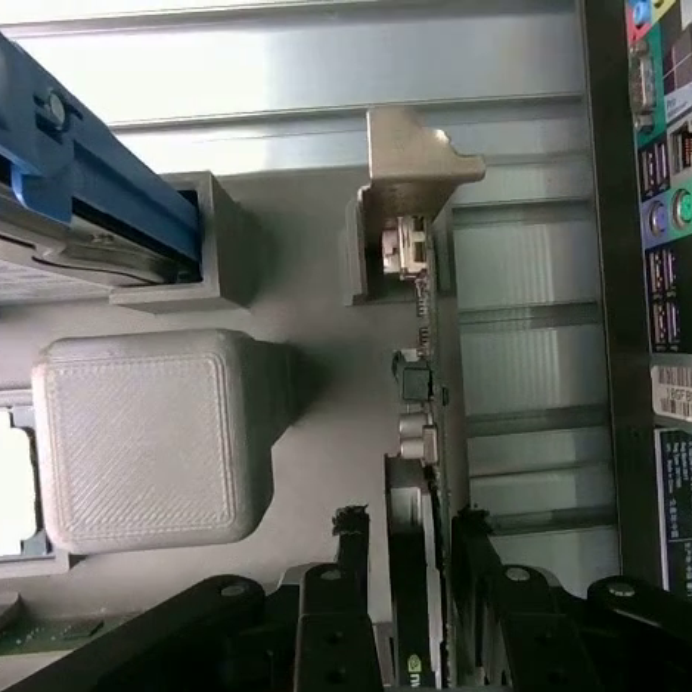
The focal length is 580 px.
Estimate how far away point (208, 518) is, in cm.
7.4
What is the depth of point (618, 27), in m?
0.202
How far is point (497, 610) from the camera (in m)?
0.094
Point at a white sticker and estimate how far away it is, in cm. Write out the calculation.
Position in the image: (683, 390)
Edges: (684, 368), (684, 419)
Size in the image = 419 - 368 = 51 px
Physical size: about 1.7 cm
Distance from the camera = focal length * physical size / size in the image = 580 * 1.7 / 51 = 19.3 cm
